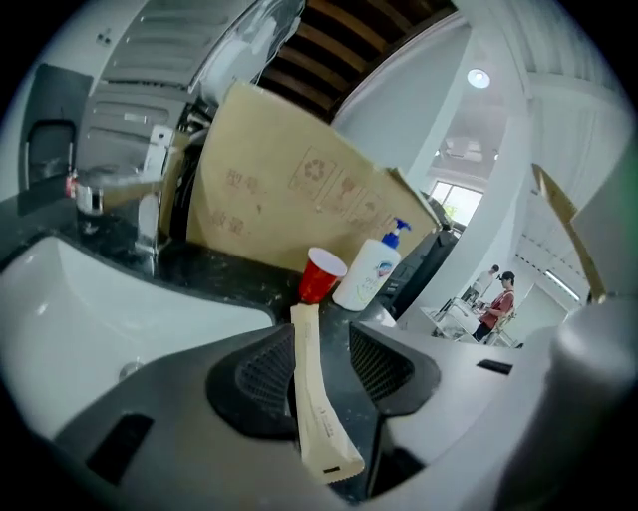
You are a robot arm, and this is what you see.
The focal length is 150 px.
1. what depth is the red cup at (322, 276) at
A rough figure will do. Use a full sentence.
The camera sees the red cup at (322, 276) at a depth of 0.24 metres.
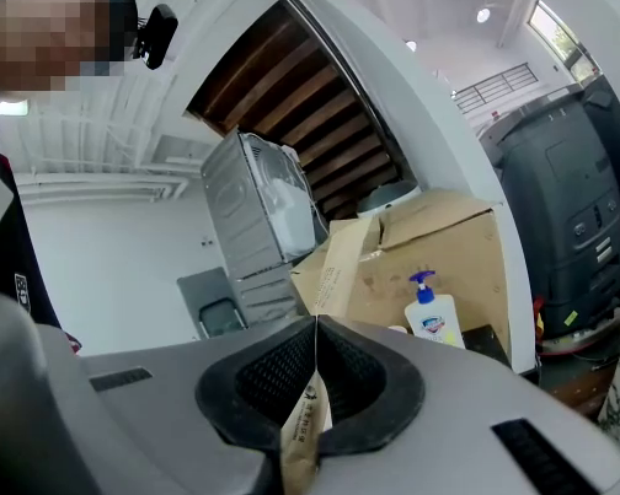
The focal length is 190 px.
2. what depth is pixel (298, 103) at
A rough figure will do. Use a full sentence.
The camera sees pixel (298, 103) at a depth of 1.34 metres.
